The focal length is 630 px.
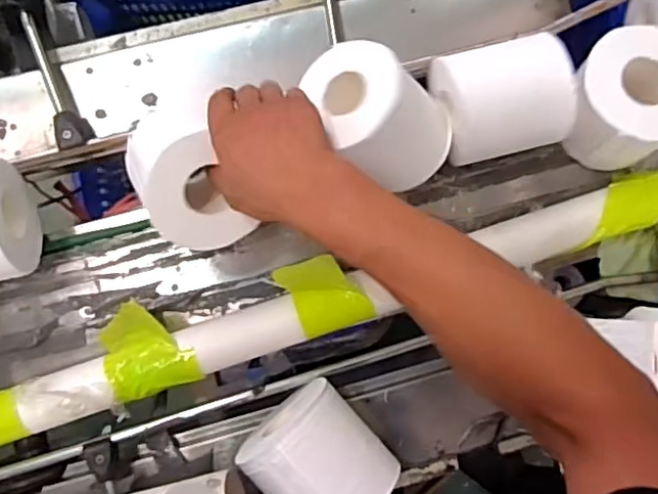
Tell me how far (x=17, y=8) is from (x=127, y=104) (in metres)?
0.126

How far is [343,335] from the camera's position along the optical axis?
1068 millimetres

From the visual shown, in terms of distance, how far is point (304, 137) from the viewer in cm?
45.8

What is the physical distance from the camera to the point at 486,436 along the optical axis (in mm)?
637

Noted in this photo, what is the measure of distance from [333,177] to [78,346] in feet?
1.116

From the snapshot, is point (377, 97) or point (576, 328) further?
point (377, 97)

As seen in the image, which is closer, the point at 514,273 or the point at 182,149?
the point at 514,273

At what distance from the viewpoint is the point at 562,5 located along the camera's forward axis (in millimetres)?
654

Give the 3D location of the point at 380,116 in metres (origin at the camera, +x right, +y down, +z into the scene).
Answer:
(0.042, -0.107, 0.502)

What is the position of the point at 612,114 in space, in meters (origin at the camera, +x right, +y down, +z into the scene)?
(0.246, -0.115, 0.528)

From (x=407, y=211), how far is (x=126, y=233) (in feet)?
1.093

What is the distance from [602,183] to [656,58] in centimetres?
14.0

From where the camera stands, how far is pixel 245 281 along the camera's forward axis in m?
0.626

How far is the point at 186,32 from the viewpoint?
0.618 m

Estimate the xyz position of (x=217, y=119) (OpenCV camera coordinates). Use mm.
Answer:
(-88, -101, 493)

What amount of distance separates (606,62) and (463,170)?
165mm

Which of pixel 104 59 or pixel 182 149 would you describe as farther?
pixel 104 59

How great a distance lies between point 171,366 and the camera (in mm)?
573

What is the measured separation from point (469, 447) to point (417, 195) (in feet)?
0.860

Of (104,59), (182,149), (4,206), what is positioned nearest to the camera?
(182,149)

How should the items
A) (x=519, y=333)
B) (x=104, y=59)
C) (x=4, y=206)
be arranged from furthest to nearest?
(x=104, y=59)
(x=4, y=206)
(x=519, y=333)

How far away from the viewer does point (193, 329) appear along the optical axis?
614 millimetres

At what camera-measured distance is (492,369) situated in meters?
0.371
